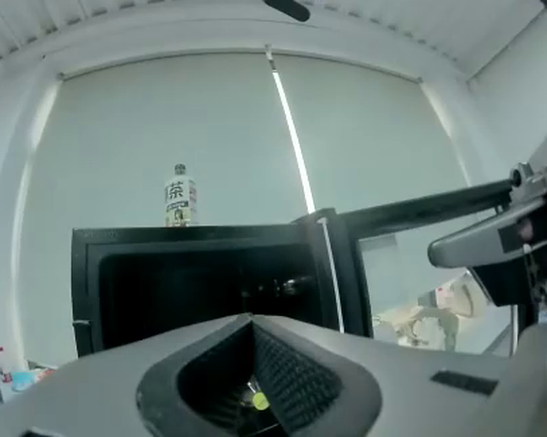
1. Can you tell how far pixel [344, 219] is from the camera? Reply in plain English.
In this image, the depth of pixel [344, 219] is roughly 32.2 cm.
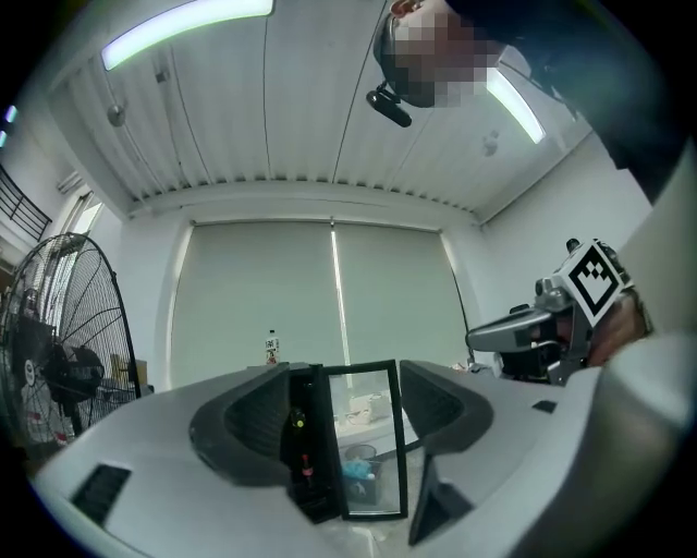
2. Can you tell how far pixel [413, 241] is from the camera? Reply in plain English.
In this image, the depth of pixel [413, 241] is roughly 250.4 cm.
